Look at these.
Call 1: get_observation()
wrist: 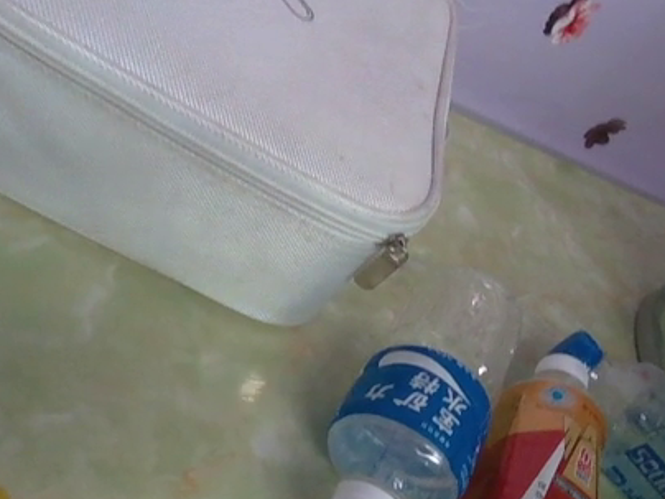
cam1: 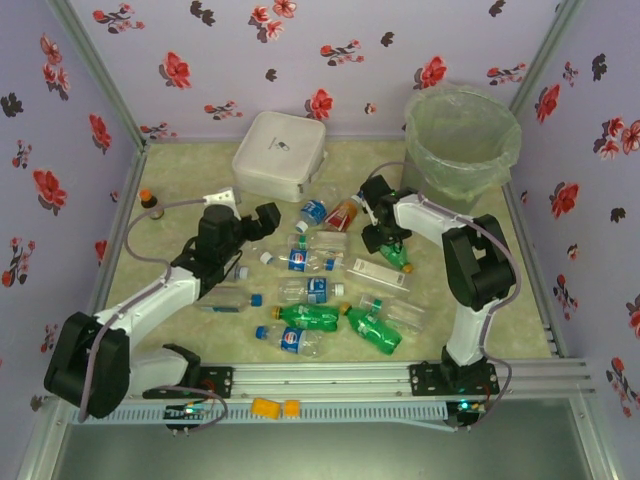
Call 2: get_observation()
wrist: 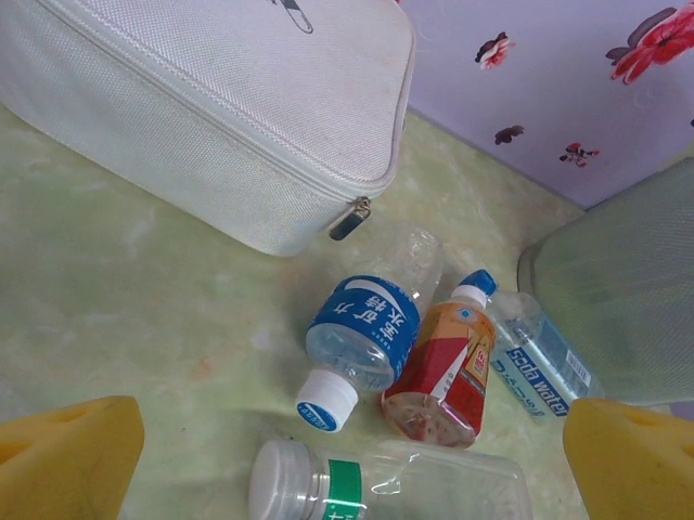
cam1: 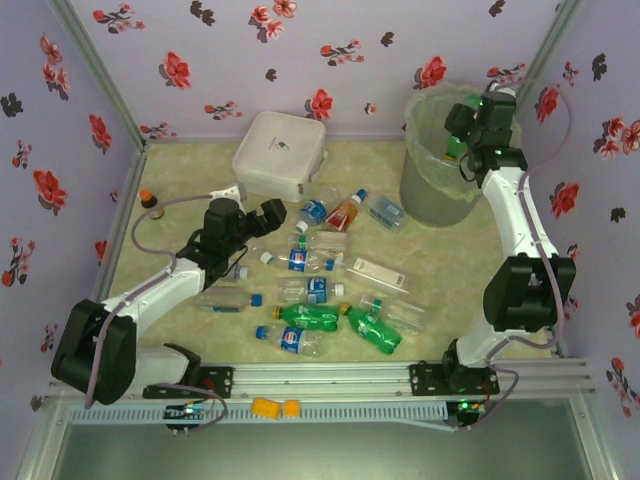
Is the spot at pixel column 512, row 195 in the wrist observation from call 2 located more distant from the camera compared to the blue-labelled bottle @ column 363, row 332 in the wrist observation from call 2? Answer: Yes.
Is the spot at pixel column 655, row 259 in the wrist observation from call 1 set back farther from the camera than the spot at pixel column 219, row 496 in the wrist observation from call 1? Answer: Yes.
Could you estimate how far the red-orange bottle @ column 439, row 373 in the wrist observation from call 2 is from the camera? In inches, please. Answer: ~10.7 inches.
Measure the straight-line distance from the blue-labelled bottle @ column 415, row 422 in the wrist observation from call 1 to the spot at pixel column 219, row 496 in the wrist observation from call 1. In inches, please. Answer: ~3.4 inches.
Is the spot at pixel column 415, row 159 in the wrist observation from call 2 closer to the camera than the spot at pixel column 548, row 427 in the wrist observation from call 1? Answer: No.
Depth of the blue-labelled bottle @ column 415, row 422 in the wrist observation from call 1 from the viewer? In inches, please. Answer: ~10.0 inches.
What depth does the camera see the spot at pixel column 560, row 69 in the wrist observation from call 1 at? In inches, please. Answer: ~22.5 inches.
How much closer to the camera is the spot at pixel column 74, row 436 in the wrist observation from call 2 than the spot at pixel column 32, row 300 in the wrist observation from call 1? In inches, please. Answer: 7.6 inches.
